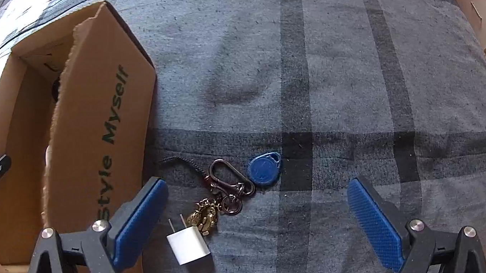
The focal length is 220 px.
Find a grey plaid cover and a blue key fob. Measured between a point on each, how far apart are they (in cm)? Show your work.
Grey plaid cover: at (294, 25), depth ≈ 23.8 cm
Blue key fob: at (262, 168), depth ≈ 19.0 cm
Difference in the image plane ≈ 15.6 cm
Depth difference = 23.8 − 19.0 = 4.8 cm
Straight-line distance = √(difference in the image plane² + depth difference²) = √(15.6² + 4.8²) = 16.3 cm
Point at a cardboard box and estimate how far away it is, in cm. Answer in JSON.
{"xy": [94, 131], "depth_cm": 12.4}
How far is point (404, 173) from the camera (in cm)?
17.8
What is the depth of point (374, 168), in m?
0.18
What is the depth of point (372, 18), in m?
0.24
